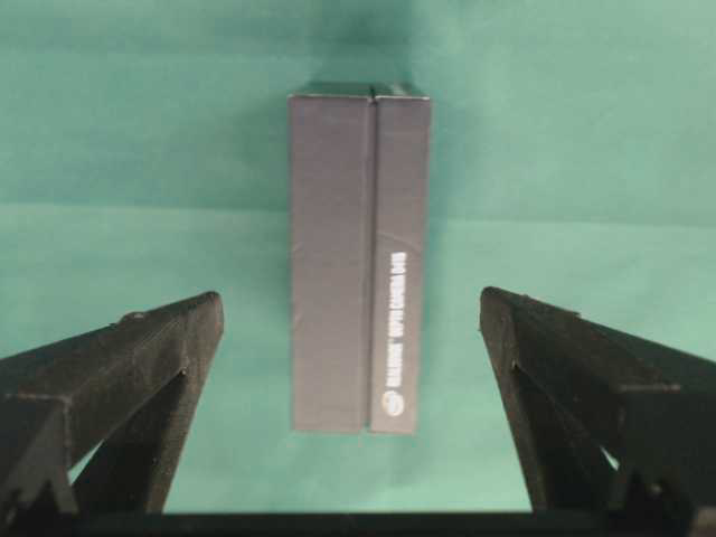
Q: How much depth separates the surface at (36, 134) from the surface at (379, 488) in inches?
A: 2.3 inches.
Q: Taking 40 inches as the threshold, is the surface at (242, 378) beyond it from the camera? Answer yes or no.
A: No.
Q: Estimate depth: the surface at (266, 101). [inches]
A: 14.1 inches.
Q: I'd like the distance from the camera to the surface at (300, 133). [inches]
A: 10.9 inches.
Q: the depth at the surface at (455, 69) in inches?
A: 13.9 inches.
Q: If I'm looking through this camera, how far away is the surface at (316, 73) in inches?
A: 13.9 inches.
